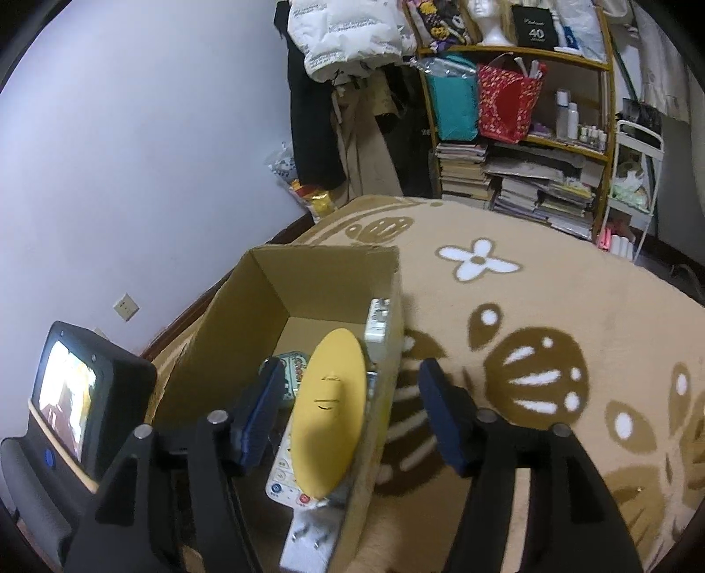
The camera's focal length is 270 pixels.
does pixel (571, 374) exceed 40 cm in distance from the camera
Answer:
nope
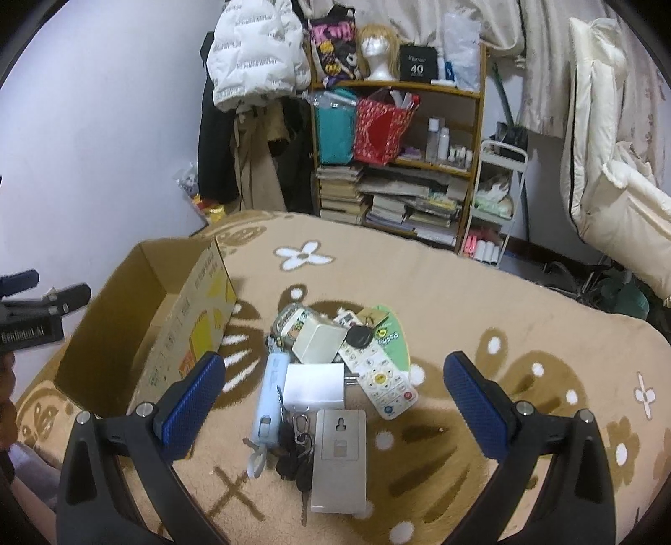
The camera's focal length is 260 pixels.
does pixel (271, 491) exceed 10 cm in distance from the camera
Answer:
yep
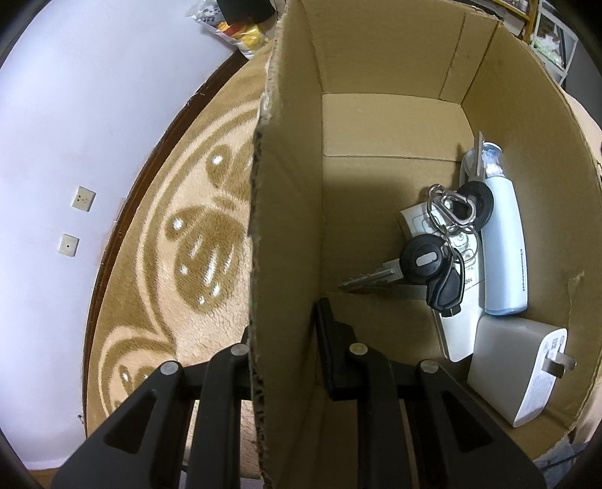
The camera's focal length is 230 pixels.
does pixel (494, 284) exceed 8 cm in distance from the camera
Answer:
yep
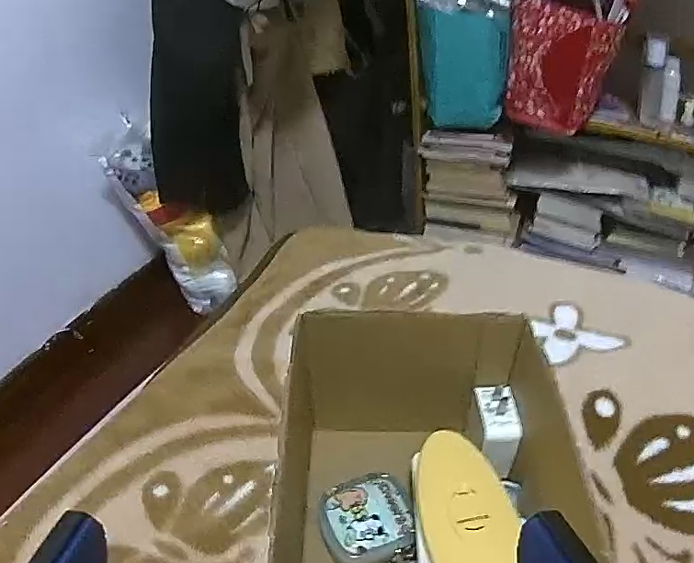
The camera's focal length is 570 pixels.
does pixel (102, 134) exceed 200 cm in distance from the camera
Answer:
nope
